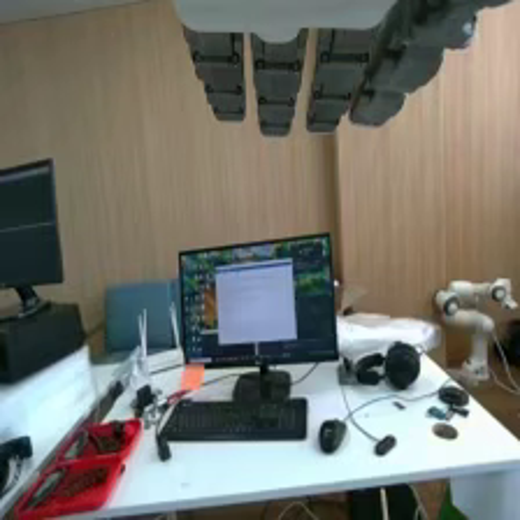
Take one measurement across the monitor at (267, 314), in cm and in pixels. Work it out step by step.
True size ≈ 53.2 cm
Edges: (181, 320), (332, 311)
Size in the image = √((332 − 181)² + (320 − 311)²) = 151 px
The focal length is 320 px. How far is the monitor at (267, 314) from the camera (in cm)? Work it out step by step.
Depth = focal length × true size / size in the image = 320 × 53.2 / 151 = 112.7 cm
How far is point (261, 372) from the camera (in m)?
1.18
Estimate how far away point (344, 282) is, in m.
2.52
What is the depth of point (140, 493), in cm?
77.4
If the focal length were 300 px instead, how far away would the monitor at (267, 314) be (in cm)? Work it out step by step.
Depth = focal length × true size / size in the image = 300 × 53.2 / 151 = 105.7 cm
